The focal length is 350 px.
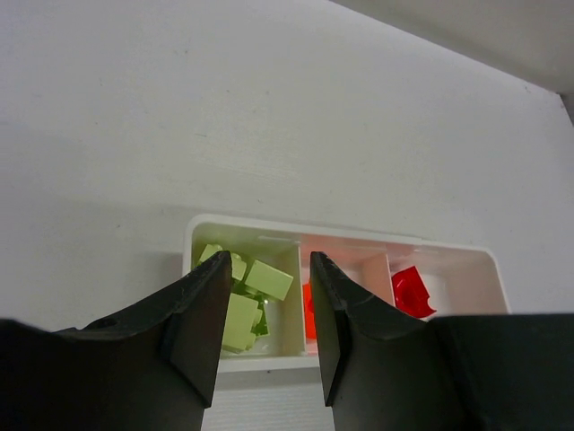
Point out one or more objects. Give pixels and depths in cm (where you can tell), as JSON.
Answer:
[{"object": "orange legos", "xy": [307, 314]}, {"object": "tray", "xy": [359, 238], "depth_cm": 27.9}]

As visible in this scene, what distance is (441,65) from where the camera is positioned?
556 mm

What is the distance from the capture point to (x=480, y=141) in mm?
518

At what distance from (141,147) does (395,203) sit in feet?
0.89

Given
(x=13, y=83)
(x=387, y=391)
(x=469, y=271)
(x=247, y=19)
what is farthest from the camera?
(x=247, y=19)

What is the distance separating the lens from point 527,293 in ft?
1.42

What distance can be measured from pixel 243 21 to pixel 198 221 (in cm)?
29.5

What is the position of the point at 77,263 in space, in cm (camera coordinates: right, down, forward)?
(-15.1, 3.1, 24.8)

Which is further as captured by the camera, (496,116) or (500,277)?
(496,116)

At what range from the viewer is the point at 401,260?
0.34 meters

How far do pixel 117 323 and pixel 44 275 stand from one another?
210mm

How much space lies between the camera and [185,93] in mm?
338

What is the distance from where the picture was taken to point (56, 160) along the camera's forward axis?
0.27 metres

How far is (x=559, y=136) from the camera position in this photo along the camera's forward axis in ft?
2.07

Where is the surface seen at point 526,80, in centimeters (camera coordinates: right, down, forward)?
(46.7, -27.6, 68.4)

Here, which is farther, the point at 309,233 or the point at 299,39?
the point at 299,39

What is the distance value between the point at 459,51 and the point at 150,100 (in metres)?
0.55

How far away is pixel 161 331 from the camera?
2.74 inches
